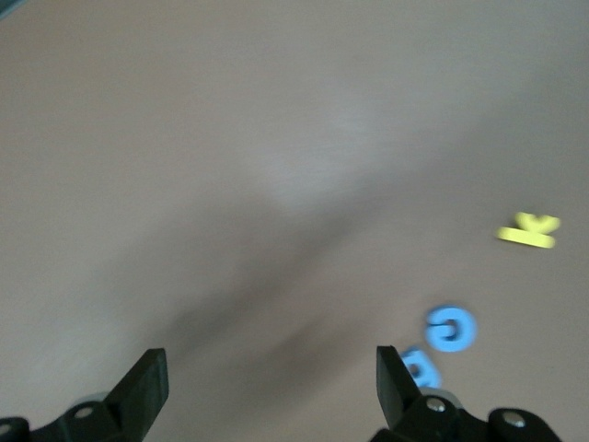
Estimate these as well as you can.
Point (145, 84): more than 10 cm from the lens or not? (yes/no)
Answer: Yes.
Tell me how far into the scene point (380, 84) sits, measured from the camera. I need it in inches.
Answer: Approximately 9.5 in.
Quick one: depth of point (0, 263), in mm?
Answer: Approximately 244 mm.
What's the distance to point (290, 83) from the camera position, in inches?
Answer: Approximately 9.4 in.
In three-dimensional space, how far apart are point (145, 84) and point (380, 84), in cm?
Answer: Approximately 15.8 cm.
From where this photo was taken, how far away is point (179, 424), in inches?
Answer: Approximately 9.9 in.
